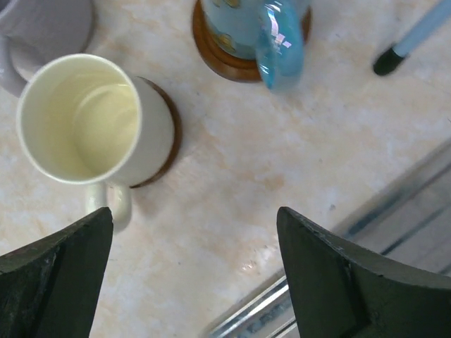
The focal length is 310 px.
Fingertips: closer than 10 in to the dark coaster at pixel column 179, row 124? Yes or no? Yes.
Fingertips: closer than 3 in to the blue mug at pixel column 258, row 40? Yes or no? No.
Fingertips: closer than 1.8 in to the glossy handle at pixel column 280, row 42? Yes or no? No.
